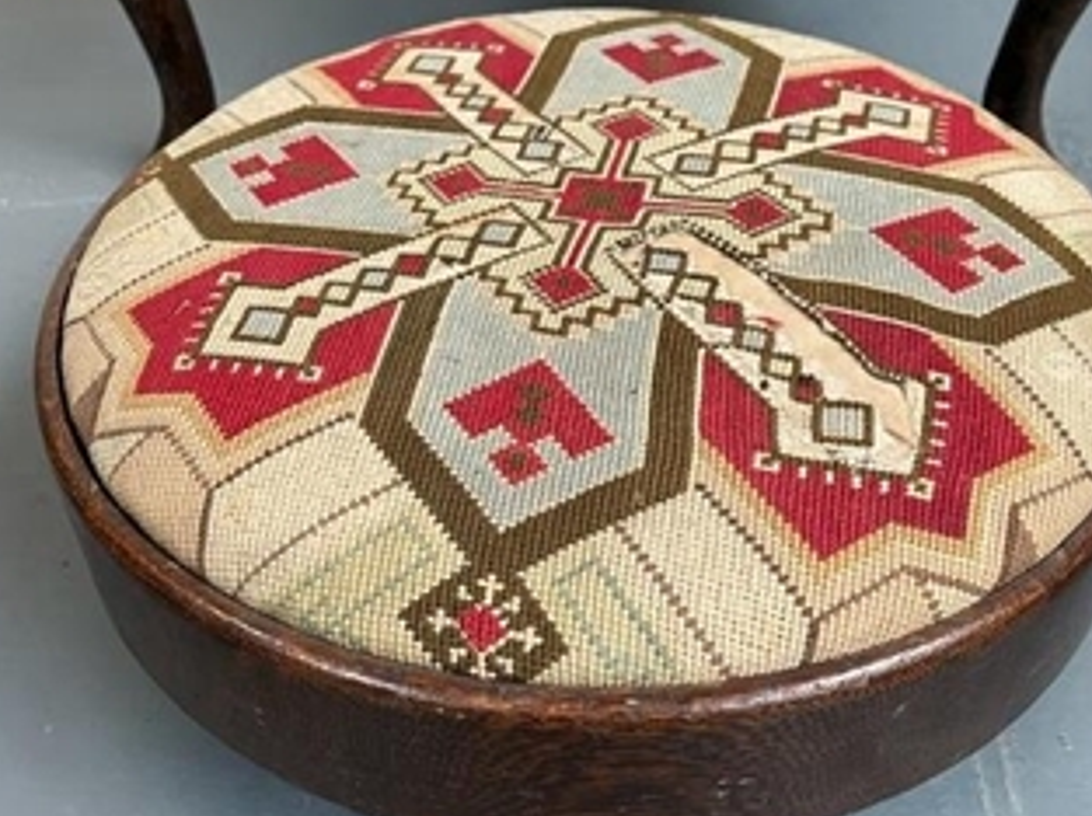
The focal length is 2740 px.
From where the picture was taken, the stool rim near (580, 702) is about 71cm away.
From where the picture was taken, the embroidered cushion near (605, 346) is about 75cm away.
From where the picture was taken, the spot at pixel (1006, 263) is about 80cm away.
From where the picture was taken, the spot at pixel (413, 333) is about 76cm away.
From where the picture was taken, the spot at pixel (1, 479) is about 99cm away.
